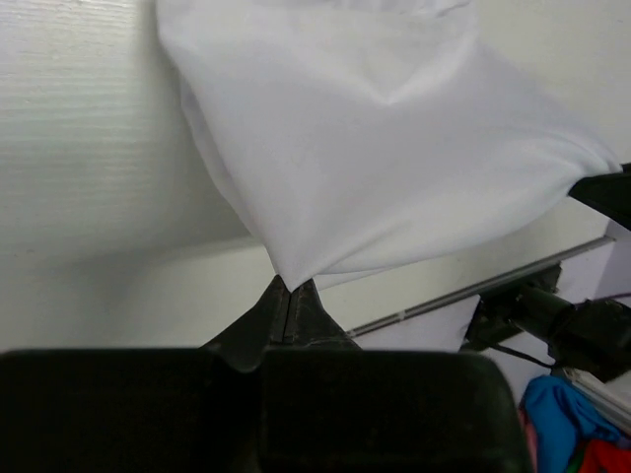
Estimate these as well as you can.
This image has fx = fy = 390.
> How far does the camera sit from the spot at pixel (537, 439)? Round it.
approx. 71 centimeters
> I'm trying to tell which is farther from the camera, the spot at pixel (400, 22) or the spot at pixel (437, 236).
the spot at pixel (400, 22)
> Depth-wise, the spot at pixel (560, 308) or the spot at pixel (479, 183): which comes first?
the spot at pixel (479, 183)
> Does the spot at pixel (218, 105) fall at a range of less than 11 centimeters from the camera? Answer yes or no.
no
> Report the depth value at the spot at pixel (26, 319). Round it.
approx. 22 centimeters
